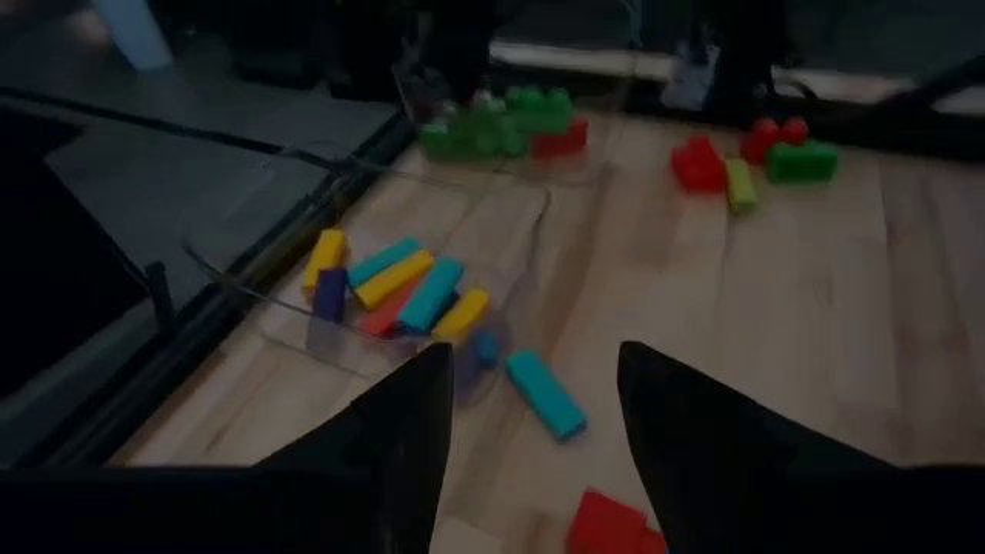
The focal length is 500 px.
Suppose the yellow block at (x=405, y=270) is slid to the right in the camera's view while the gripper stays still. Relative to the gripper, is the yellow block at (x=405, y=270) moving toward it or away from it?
Toward it.
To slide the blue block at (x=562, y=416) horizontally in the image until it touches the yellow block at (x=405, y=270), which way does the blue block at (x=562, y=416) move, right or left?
Left.
